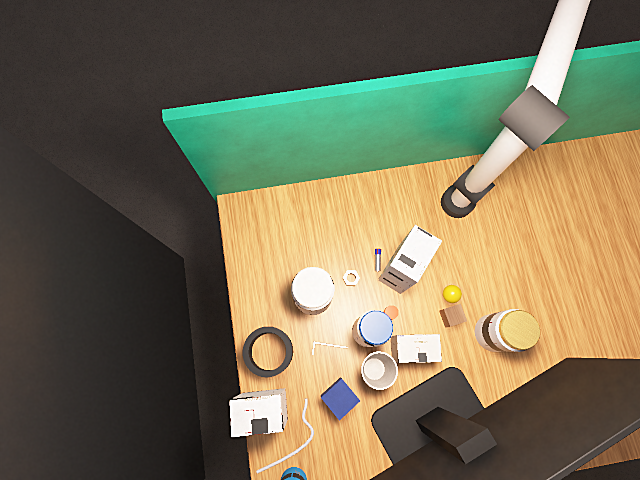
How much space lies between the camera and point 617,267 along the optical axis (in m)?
1.000

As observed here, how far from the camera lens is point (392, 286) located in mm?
958

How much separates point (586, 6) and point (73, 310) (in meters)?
0.970

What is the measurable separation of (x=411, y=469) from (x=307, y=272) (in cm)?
38.1

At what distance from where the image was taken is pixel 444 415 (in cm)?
82.8

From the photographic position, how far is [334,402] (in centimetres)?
87.0

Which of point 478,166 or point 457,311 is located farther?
point 457,311

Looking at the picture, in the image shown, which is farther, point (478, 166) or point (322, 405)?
point (322, 405)

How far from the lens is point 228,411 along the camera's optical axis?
1483 millimetres

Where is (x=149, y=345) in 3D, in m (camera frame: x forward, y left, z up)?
(1.132, 0.435, -0.269)

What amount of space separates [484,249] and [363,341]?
379 millimetres

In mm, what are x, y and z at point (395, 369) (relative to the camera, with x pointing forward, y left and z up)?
(863, -147, -252)

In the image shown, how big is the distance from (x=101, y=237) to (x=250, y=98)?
1.604 feet

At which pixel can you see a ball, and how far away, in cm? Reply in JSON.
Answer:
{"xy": [452, 293], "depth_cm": 94.1}

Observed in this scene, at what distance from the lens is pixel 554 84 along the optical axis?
1.880 feet

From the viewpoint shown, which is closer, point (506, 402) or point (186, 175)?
point (506, 402)

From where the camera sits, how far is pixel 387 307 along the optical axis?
37.42 inches

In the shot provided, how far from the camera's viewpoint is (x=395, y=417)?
2.975 feet
